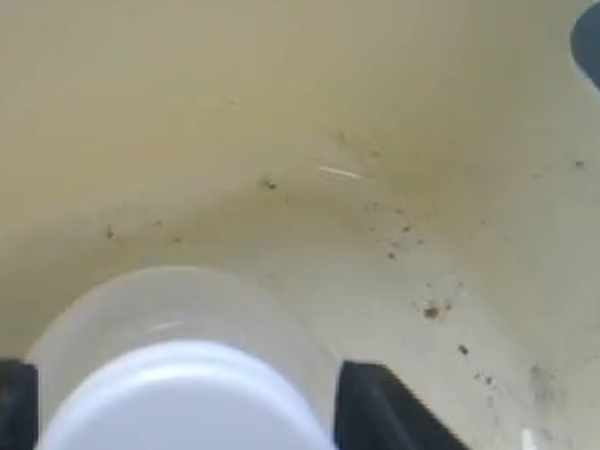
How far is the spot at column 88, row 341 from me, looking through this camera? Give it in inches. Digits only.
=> 10.5
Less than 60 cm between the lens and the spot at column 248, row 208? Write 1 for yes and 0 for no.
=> 1
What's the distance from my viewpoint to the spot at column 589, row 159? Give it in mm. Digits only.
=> 274
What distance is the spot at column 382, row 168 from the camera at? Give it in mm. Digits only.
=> 330
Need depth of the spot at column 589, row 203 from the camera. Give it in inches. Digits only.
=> 10.9
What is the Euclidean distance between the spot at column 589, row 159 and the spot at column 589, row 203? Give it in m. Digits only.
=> 0.013
